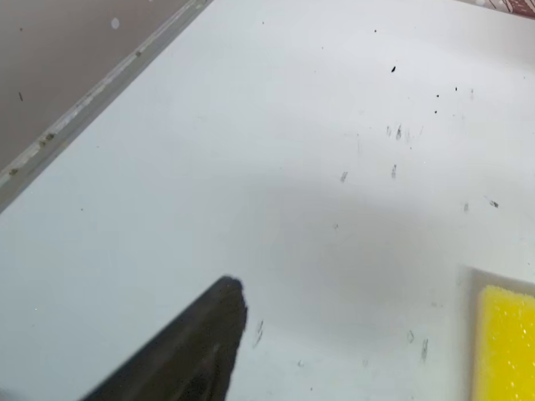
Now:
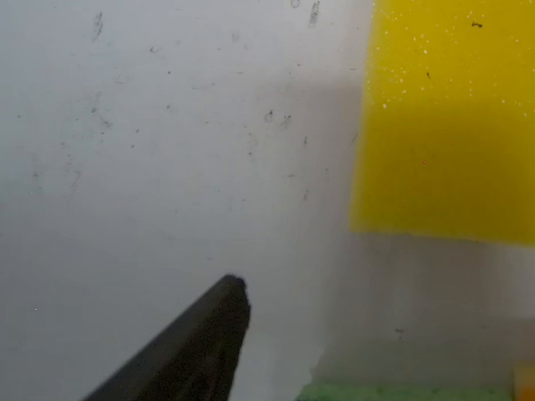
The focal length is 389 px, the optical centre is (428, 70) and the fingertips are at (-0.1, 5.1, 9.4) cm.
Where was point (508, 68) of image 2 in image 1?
out of view
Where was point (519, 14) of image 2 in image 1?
out of view
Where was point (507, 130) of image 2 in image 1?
out of view
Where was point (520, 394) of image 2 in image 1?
out of view
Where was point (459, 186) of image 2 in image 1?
out of view
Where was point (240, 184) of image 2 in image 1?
out of view
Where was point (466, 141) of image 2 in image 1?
out of view
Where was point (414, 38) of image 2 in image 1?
[511, 397]
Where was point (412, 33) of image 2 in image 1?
[510, 392]
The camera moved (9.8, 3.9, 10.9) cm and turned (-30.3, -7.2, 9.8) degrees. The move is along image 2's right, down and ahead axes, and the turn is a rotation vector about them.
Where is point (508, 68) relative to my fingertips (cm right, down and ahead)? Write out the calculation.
Same point in image 1: out of view, so can't triangulate
Depth by eye ≈ 14.2 cm
Right of the camera = (x - centre x) · depth / focal length = (508 - 428) · 14.2 / 389 = 2.9 cm
Down from the camera = (y - centre y) · depth / focal length = (68 - 70) · 14.2 / 389 = -0.1 cm
Offset = (right, down, depth) - fingertips = (2.9, -0.1, 14.2) - (-0.1, 5.1, 9.4) = (3.0, -5.2, 4.8) cm
Is that point where the fingertips would close? no
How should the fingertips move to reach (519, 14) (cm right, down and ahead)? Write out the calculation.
Same point in image 1: out of view, so can't triangulate
Depth by eye ≈ 14.7 cm
Right of the camera = (x - centre x) · depth / focal length = (519 - 428) · 14.7 / 389 = 3.4 cm
Down from the camera = (y - centre y) · depth / focal length = (14 - 70) · 14.7 / 389 = -2.1 cm
Offset = (right, down, depth) - fingertips = (3.4, -2.1, 14.7) - (-0.1, 5.1, 9.4) = (3.5, -7.2, 5.3) cm
Is that point where the fingertips would close? no
